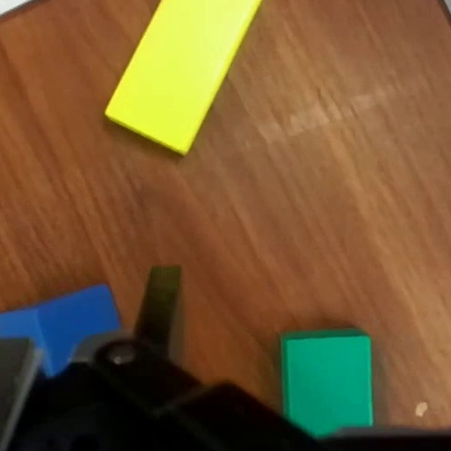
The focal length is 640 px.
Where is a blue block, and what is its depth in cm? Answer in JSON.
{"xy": [76, 316], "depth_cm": 21.3}
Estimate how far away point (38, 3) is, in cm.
22.6
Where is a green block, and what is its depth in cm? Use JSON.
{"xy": [326, 356], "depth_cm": 21.5}
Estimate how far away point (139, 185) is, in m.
0.23
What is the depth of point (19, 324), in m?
0.21
